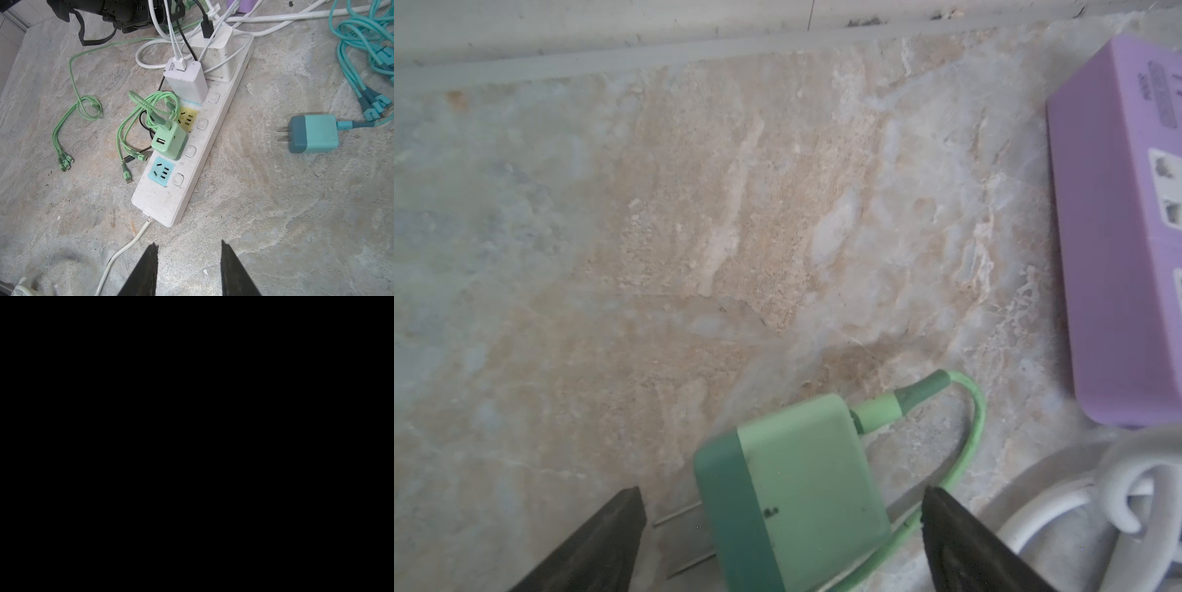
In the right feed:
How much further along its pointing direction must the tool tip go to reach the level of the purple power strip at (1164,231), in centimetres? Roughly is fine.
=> 6 cm
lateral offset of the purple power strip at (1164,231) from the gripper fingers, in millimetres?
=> Right: 145 mm
